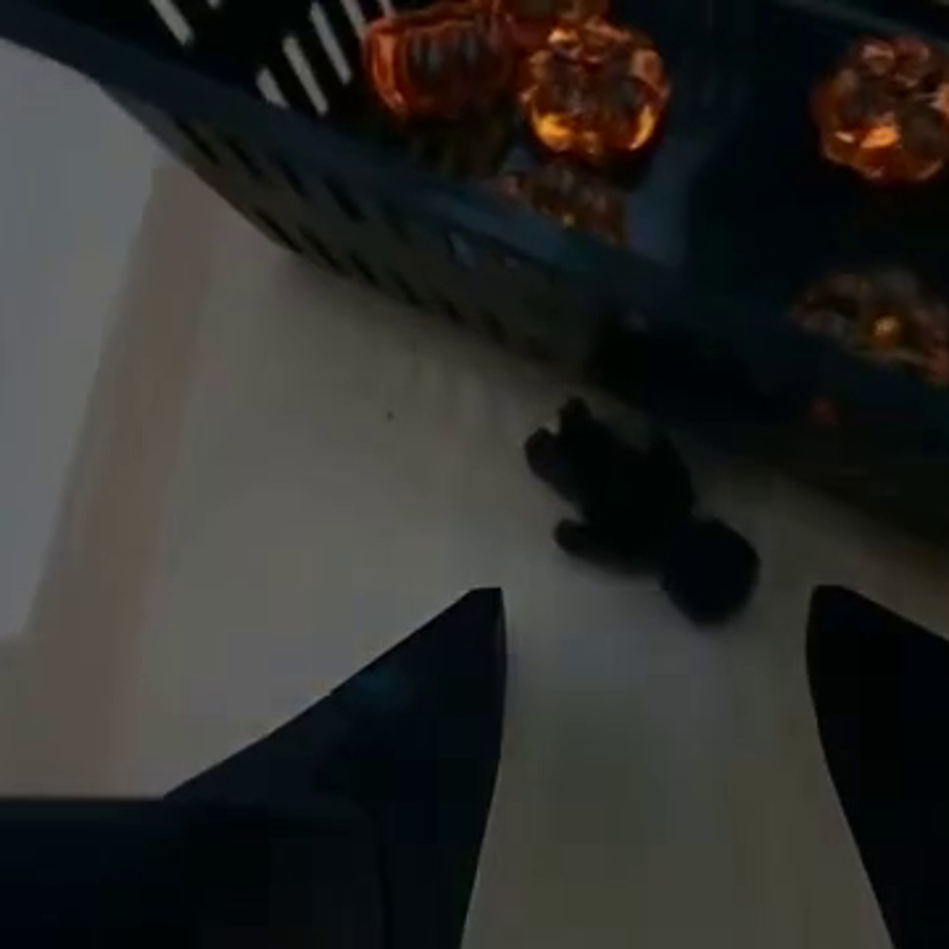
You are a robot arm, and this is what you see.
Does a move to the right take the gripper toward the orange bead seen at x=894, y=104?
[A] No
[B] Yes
[B]
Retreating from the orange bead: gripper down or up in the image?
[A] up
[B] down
[B]
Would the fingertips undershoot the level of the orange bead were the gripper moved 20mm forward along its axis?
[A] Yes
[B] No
[A]
